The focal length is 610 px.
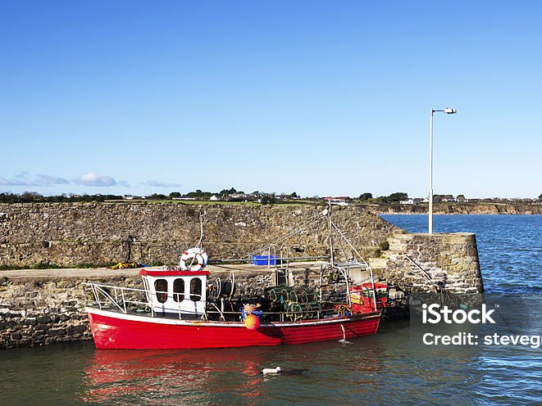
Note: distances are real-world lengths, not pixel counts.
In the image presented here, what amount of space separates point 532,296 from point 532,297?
0.97 feet

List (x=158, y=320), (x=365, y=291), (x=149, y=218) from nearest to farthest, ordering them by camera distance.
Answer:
(x=158, y=320)
(x=365, y=291)
(x=149, y=218)

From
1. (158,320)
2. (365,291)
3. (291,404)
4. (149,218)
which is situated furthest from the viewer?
(149,218)

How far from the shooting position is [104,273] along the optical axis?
75.5 feet

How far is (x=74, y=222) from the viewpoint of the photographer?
27.0 meters

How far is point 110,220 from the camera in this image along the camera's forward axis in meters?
27.7

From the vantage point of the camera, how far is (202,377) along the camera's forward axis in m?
16.7

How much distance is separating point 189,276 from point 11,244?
930cm

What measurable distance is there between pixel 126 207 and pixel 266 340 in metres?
11.1

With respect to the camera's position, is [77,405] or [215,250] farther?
[215,250]

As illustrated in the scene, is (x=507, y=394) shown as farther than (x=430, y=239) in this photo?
No

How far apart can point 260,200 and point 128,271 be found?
48.6 feet

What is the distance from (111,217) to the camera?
27.8 m

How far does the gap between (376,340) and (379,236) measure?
10.2 m

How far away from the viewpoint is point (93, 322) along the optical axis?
19.7 m

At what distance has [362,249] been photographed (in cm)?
3003

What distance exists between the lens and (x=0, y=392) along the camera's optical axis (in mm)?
15666

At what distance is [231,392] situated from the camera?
1537 centimetres

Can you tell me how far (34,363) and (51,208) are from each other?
9945mm

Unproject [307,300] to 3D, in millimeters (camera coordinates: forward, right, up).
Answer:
(23095, 1423, -3772)

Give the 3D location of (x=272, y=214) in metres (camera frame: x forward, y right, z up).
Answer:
(30.51, 0.11, -0.61)

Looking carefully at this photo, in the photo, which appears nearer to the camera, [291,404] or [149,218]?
[291,404]

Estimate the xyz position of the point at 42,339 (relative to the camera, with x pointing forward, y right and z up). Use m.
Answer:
(20.67, -7.53, -4.55)
